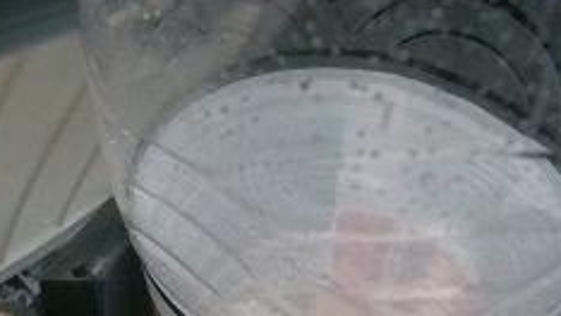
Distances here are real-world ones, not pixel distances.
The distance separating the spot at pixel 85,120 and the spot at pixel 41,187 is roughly 3.6 cm.
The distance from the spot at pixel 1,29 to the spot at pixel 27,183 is 9.8 cm.
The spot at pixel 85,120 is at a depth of 18.7 cm.
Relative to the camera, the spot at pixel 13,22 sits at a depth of 10.6 cm.
